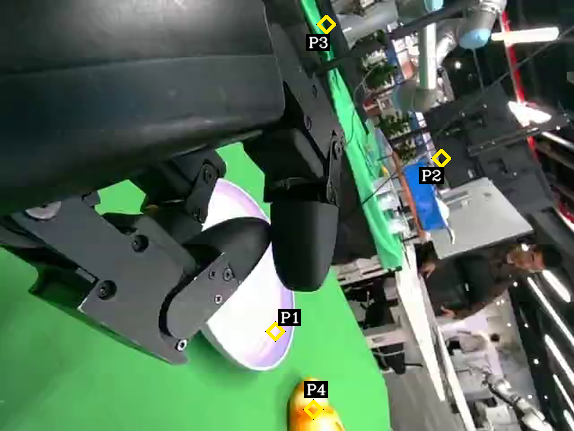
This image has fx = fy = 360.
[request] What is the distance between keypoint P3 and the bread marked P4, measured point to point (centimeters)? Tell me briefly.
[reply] Roughly 104.2 centimeters in a straight line.
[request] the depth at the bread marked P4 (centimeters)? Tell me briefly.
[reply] Maybe 39.6 centimeters.
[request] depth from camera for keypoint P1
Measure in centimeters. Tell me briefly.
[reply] Depth: 39.4 centimeters.
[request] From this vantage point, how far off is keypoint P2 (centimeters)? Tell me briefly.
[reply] Close to 231.0 centimeters.
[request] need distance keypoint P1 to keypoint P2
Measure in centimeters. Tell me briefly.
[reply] approx 222.2 centimeters
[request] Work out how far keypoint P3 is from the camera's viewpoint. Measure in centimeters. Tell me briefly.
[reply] It's 106.0 centimeters away.
